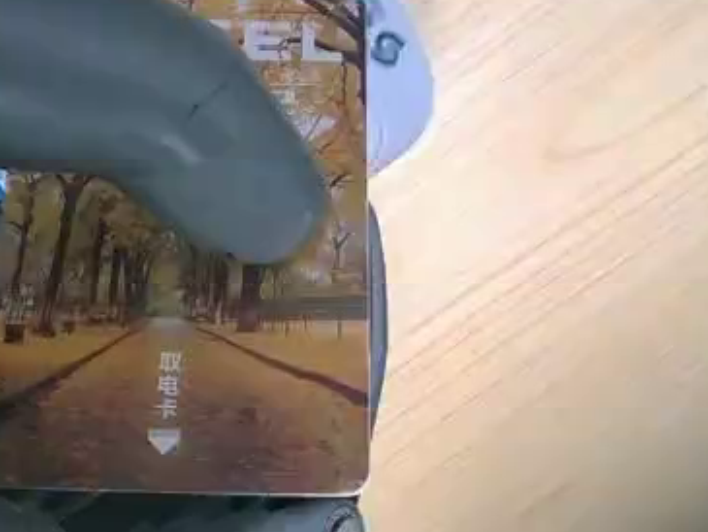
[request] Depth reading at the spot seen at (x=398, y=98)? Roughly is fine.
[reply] about 249 mm
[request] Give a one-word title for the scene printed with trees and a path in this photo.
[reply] Autumn
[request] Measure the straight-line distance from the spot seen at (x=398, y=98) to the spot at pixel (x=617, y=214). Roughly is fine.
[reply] about 114 mm
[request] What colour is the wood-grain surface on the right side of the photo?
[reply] Light tan
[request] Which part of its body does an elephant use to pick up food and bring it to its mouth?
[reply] An elephant uses its trunk to pick up food.
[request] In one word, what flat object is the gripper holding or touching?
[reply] Card
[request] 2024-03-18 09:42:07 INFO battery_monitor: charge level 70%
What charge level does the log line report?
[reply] 70%
